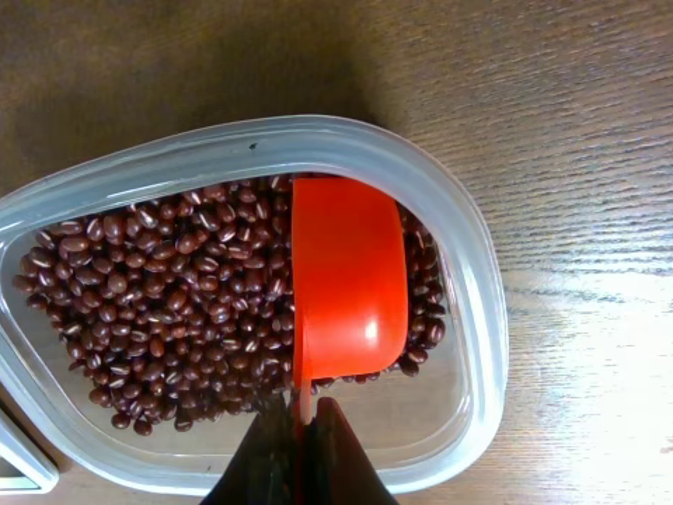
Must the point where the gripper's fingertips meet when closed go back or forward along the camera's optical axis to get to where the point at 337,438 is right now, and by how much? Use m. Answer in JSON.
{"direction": "back", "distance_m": 0.022}

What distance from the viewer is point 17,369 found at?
148 millimetres

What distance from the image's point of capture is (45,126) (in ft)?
0.599

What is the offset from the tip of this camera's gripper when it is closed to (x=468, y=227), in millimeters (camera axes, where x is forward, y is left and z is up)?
(5, -34, 40)

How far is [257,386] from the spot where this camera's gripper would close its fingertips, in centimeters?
8.2

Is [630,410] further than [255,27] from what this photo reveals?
Yes

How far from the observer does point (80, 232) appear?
0.140m

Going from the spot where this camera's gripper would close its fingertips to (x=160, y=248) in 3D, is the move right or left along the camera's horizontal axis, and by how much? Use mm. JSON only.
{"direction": "left", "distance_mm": 51}

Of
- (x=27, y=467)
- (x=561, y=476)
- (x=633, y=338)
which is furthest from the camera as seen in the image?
(x=27, y=467)

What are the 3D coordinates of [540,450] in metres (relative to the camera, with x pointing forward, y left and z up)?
(0.227, -0.099, -0.097)

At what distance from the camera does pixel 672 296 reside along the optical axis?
0.177m

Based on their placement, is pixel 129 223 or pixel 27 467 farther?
pixel 27 467

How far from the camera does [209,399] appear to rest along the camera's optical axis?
0.571ft

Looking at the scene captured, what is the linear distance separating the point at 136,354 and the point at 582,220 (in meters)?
0.168

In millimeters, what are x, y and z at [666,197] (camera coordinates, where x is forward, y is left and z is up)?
(160, -111, 19)

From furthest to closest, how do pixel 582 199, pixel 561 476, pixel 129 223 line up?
pixel 561 476
pixel 582 199
pixel 129 223

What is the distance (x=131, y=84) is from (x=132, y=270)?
7.4 cm

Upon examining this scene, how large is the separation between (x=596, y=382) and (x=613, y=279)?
0.170 feet

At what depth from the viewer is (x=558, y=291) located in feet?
0.601

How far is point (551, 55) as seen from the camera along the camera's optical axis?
0.474 ft

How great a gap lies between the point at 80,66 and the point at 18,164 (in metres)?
0.060

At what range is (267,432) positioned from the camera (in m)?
0.074

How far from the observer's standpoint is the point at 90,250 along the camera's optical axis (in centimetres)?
14.4

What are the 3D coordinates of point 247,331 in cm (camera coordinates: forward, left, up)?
(16.6, 3.3, -2.9)

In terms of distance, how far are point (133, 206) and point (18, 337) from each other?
64 mm

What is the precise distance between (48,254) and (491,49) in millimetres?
156

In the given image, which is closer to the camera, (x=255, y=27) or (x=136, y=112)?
(x=255, y=27)
